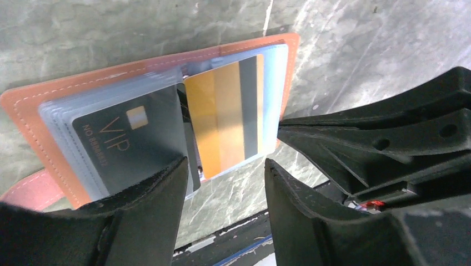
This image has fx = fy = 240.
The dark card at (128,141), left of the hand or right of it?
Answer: Left
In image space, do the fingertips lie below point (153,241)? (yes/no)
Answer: No
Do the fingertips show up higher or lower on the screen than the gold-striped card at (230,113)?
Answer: Lower
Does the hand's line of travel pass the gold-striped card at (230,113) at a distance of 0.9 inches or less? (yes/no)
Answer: Yes
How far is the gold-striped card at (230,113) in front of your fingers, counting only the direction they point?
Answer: 0.031 metres
